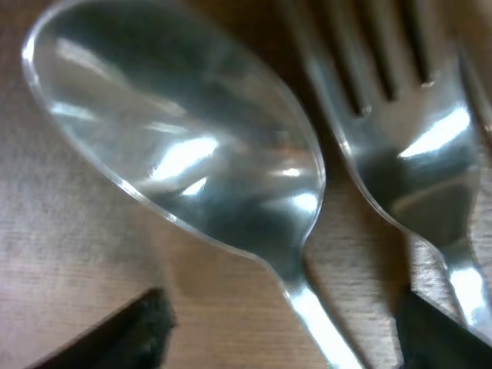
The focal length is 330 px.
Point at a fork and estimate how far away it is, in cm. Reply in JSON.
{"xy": [403, 132], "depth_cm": 7.2}
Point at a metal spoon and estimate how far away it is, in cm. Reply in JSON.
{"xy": [160, 97], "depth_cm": 7.2}
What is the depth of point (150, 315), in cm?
8.0
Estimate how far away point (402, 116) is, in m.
0.071
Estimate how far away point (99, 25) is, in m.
0.066
